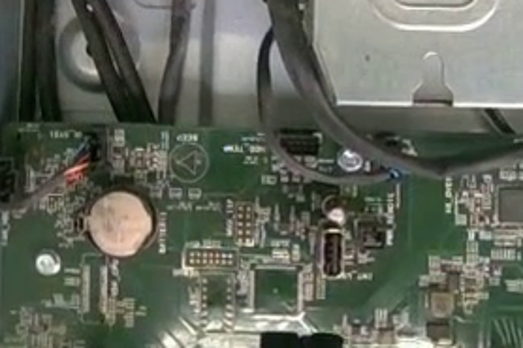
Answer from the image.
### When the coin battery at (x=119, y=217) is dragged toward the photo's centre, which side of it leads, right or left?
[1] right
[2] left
1

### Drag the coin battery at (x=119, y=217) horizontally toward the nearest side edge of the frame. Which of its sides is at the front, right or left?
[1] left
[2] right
1

